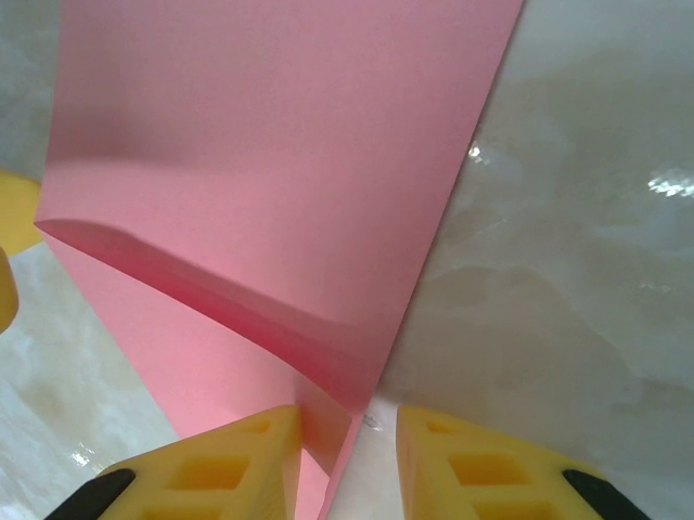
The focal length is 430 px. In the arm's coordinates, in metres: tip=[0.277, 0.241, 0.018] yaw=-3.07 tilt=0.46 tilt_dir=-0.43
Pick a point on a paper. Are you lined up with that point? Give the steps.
Paper: pixel (271, 163)
Going straight down, the gripper lands at: (366, 403)
Offset right in the picture ≈ -0.022 m
Offset up in the picture ≈ 0.056 m
Picture right, in the arm's axes = (cos(yaw), sin(yaw)) = (cos(-3.07), sin(-3.07)) = (-0.997, -0.072)
Picture up, in the arm's axes = (-sin(yaw), cos(yaw)) = (0.072, -0.997)
Move = offset right · picture right + offset up · picture up = -0.022 · (-0.997, -0.072) + 0.056 · (0.072, -0.997) = (0.026, -0.054) m
Target = tip + move = (0.277, 0.241) + (0.026, -0.054) = (0.303, 0.187) m
Length of the move = √(0.026² + (-0.054)²) = 0.060 m
Lined up (within 0.02 m)? 0.060 ≥ 0.02, so no
